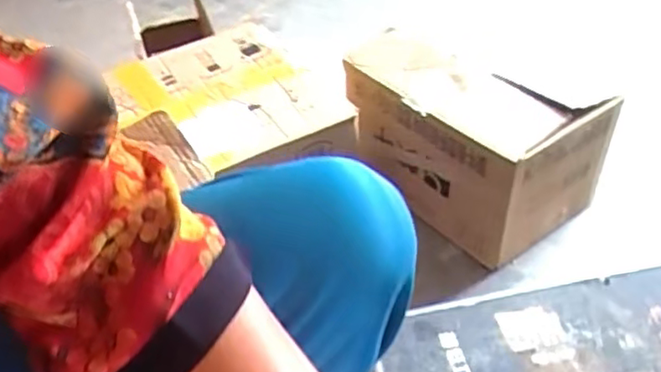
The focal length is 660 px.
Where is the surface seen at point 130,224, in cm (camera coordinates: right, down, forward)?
(-8.5, 1.6, 27.8)

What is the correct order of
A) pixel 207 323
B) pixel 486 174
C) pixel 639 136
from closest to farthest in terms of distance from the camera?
pixel 207 323, pixel 486 174, pixel 639 136

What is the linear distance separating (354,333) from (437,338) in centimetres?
40.0

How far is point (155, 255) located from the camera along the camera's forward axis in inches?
10.84

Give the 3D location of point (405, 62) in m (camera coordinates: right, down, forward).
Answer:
(0.106, -0.175, 0.930)

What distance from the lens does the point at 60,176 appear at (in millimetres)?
270

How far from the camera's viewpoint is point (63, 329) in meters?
0.28

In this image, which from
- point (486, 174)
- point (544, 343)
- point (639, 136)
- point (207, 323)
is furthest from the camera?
point (639, 136)

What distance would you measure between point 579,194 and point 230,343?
2.528 ft

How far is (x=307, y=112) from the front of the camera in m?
0.87

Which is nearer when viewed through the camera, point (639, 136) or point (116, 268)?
point (116, 268)

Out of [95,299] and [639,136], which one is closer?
[95,299]

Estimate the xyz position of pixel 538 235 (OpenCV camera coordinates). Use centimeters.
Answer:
(28.8, 6.9, 91.5)

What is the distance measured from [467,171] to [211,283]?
59.0 cm

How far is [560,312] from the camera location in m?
0.74

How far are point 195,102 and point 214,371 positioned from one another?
2.195ft

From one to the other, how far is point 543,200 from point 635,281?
0.16 m

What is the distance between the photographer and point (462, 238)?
0.92 m

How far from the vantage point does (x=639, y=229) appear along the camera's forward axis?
91.1cm

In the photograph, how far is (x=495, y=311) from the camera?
753mm

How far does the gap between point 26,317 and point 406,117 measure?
0.68 m

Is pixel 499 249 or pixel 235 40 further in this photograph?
pixel 235 40

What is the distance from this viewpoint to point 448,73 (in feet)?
2.88
